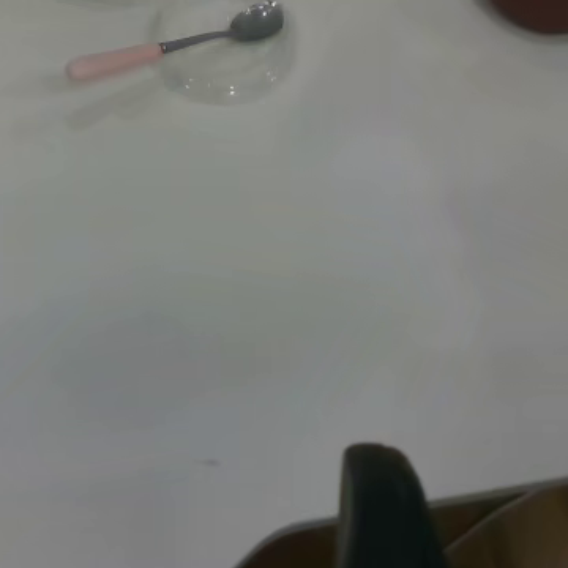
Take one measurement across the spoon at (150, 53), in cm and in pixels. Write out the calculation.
Real span: about 13.1 cm
Edge pixels: (71, 78), (282, 14)
Span in pixels = sqrt((282 - 71)^2 + (78 - 14)^2) = 220 px
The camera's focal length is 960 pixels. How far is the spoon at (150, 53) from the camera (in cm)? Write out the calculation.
Depth = focal length * real span / span in pixels = 960 * 13.1 / 220 = 57.2 cm
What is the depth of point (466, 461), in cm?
46.9
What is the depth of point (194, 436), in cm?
47.4
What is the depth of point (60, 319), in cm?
50.0
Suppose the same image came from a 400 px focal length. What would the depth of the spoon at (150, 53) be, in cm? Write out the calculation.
Depth = focal length * real span / span in pixels = 400 * 13.1 / 220 = 23.8 cm
